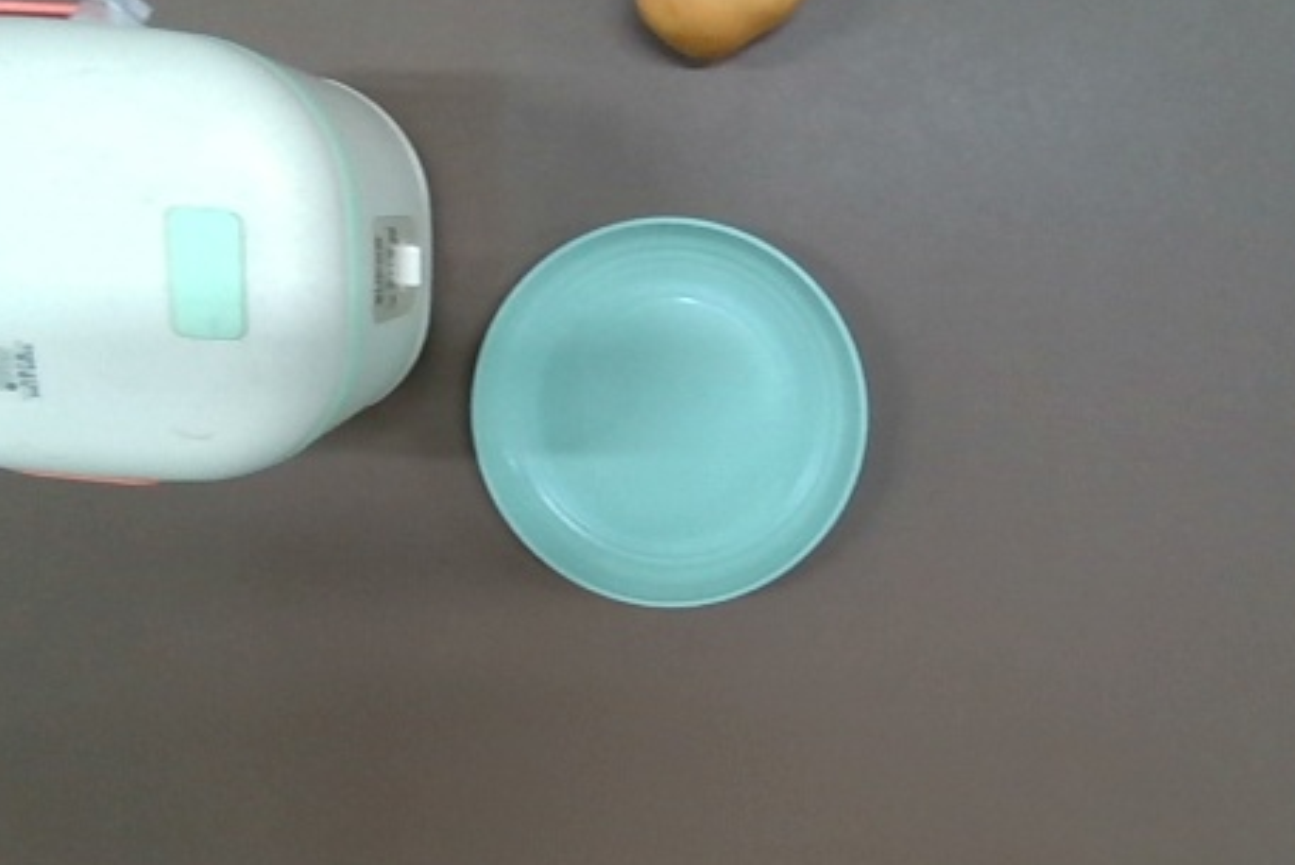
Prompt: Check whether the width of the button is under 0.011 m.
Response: no

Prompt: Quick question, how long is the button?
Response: 0.044 m or so.

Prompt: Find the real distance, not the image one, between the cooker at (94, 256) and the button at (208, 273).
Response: Somewhere around 0.039 m.

